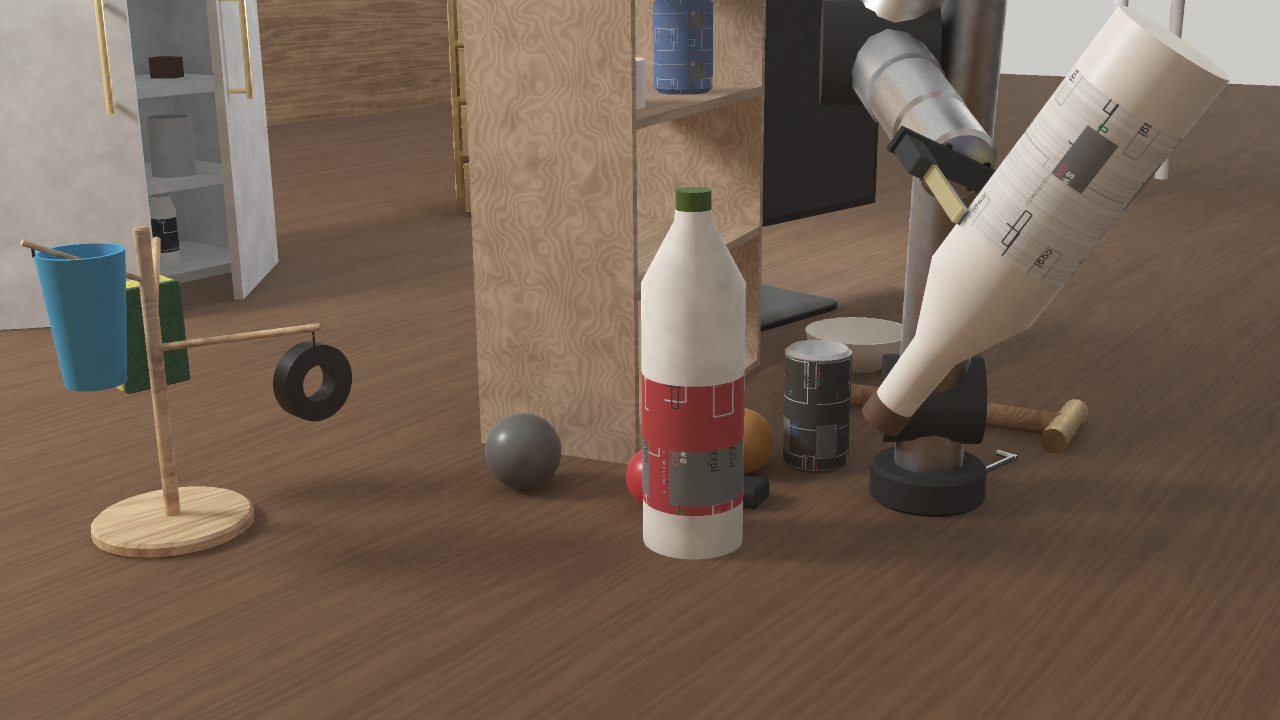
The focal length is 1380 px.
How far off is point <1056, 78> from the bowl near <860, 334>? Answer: around 4.24 m
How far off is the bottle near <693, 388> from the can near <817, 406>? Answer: around 0.25 m
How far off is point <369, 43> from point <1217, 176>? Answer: around 2.66 m
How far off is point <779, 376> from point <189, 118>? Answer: around 1.11 m
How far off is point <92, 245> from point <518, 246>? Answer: around 0.41 m
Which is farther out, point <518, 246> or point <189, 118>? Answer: point <189, 118>
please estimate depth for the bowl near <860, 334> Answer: around 1.78 m
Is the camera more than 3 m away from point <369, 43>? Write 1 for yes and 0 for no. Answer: 1
